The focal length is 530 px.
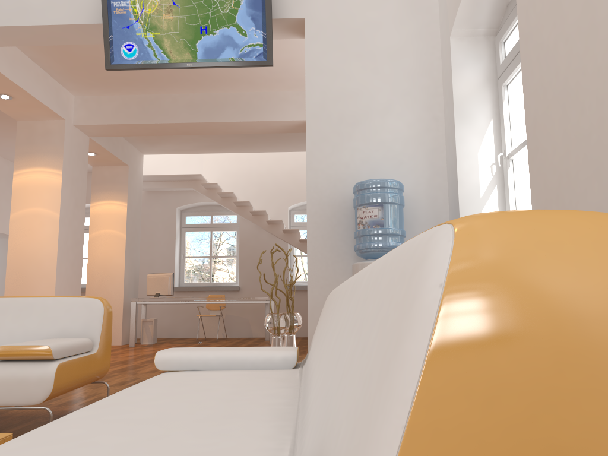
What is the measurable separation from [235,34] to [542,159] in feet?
9.27

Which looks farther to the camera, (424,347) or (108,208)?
(108,208)

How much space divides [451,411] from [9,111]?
7362 millimetres

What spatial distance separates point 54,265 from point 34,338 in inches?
153

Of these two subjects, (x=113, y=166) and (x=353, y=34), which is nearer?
(x=353, y=34)

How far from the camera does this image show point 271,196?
10756mm

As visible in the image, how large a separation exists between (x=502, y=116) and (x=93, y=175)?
23.5 feet

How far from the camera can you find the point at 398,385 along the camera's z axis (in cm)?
31

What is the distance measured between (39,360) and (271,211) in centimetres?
833

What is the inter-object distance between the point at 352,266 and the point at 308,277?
42 centimetres

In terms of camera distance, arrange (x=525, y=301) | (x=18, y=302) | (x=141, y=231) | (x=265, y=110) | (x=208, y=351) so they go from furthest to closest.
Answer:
(x=141, y=231), (x=265, y=110), (x=18, y=302), (x=208, y=351), (x=525, y=301)

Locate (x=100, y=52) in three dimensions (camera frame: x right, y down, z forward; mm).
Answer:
(-2248, -1940, 5821)

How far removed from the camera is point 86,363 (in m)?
2.74

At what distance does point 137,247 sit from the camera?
9.32 meters

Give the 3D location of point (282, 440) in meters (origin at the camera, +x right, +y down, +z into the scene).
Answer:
(-0.04, 0.35, 0.87)

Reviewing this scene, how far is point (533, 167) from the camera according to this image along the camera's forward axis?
8.14ft

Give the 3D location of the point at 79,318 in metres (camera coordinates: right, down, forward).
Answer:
(-1.28, 0.51, 2.99)

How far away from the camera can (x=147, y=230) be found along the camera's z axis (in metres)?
10.7

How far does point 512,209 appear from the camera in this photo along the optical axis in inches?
146

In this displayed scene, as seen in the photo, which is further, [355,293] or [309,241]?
[309,241]

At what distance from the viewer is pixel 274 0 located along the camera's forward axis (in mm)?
4457

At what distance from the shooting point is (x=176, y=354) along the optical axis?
1.96 meters

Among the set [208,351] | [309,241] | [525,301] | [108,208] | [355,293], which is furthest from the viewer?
[108,208]
